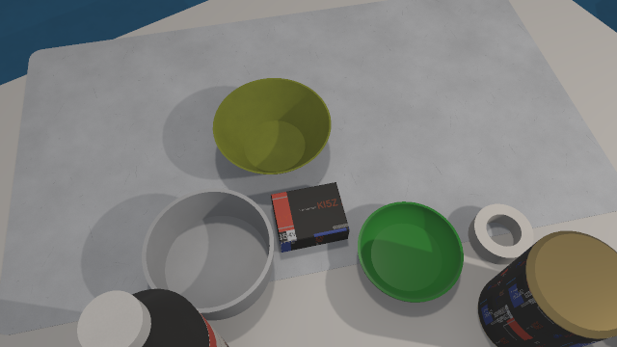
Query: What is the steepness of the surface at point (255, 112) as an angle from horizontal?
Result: 58 deg
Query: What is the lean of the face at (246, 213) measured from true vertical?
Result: 5 deg
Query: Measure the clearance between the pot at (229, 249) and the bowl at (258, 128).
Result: 25 mm
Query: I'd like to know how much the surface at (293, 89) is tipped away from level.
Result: 61 deg
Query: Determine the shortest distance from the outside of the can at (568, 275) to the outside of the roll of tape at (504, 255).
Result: 10 mm
